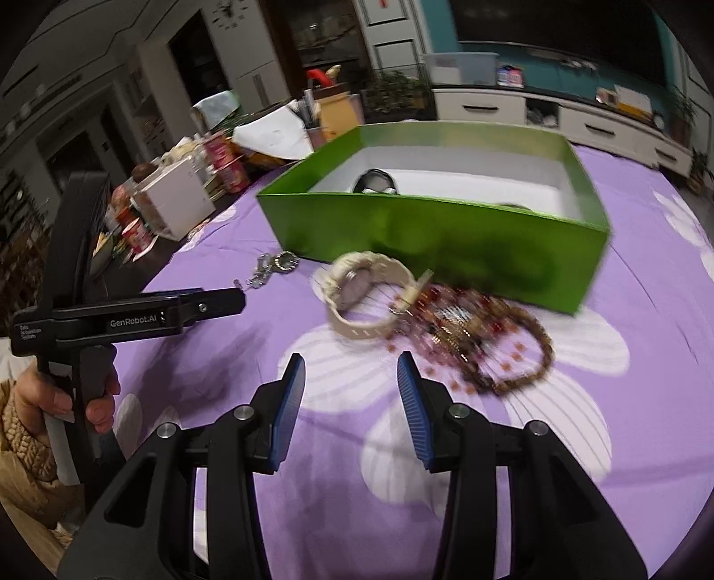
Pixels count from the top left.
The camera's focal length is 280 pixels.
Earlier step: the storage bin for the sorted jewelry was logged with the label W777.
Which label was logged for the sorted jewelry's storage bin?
The storage bin was logged with the label W777.
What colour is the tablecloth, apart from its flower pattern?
Purple
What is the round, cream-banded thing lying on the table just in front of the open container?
A wristwatch
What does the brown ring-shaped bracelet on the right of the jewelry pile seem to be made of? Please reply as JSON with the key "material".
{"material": "beads"}
Along the optical axis, what's the offset from the box near (437, 232) to the spot at pixel (234, 344)? A rough figure will do.
0.05 m
